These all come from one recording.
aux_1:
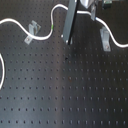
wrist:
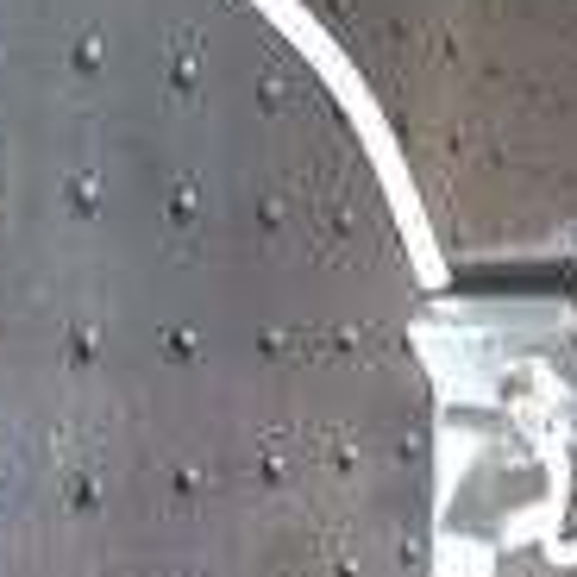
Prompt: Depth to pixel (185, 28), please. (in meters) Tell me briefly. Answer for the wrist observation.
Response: It's roughly 0.160 m from the lens.

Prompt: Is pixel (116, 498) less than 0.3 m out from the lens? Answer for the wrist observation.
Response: yes

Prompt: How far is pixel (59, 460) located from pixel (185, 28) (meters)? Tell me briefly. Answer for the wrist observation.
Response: About 0.083 m, straight-line.

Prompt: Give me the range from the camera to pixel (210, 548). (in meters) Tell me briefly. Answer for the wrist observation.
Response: Close to 0.158 m.

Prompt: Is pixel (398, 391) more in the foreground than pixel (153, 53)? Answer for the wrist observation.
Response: no

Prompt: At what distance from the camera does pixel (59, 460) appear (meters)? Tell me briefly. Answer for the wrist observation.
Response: Estimated at 0.138 m.

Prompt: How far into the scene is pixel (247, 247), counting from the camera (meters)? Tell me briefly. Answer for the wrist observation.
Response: The depth is 0.168 m.

